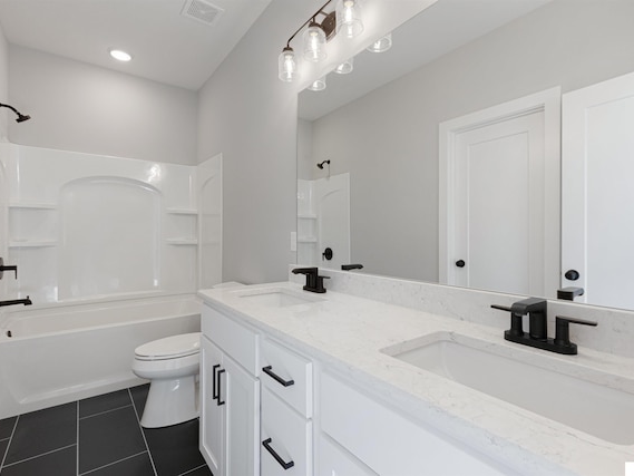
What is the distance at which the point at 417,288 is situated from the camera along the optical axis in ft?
4.06

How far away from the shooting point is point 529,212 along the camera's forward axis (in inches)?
37.5

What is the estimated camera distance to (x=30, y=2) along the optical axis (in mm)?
2285

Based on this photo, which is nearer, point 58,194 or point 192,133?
point 58,194

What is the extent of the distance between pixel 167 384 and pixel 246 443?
1146mm

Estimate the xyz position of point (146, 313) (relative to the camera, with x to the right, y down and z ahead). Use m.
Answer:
(-1.73, 0.77, 3.23)

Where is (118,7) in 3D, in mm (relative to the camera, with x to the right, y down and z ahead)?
(-1444, -1681, 2316)

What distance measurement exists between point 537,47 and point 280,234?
1.63m

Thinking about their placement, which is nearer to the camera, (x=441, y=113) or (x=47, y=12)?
(x=441, y=113)

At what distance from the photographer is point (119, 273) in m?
3.27

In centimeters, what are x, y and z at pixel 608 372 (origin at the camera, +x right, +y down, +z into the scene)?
(62, 28, 65)

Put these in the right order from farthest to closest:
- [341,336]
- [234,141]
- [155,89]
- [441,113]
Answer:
1. [155,89]
2. [234,141]
3. [441,113]
4. [341,336]

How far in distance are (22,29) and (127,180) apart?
4.49ft

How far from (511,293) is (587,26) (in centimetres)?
77

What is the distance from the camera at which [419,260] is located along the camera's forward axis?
1275 millimetres

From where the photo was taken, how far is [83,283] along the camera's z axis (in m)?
3.08

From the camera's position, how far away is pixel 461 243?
114cm

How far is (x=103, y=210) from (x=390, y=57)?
313 cm

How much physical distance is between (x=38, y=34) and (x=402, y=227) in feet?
11.2

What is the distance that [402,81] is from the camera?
1.35 meters

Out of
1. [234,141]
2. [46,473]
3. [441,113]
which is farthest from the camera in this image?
[234,141]

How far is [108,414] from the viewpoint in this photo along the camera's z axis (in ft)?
7.03

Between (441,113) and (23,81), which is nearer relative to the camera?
(441,113)
